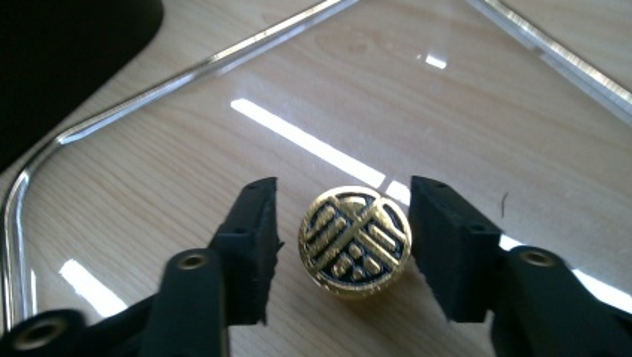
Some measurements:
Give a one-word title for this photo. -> Gripper
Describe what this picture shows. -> Open black gripper jaws are on either side of a round gold object with a dark geometric pattern, over a wood-grain surface with a shiny, clear-looking raised edge around it.
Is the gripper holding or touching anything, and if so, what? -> Nothing, its jaws are open
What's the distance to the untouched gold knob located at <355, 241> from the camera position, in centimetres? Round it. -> approximately 10 centimeters
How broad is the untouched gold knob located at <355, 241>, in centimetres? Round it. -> approximately 3 centimeters
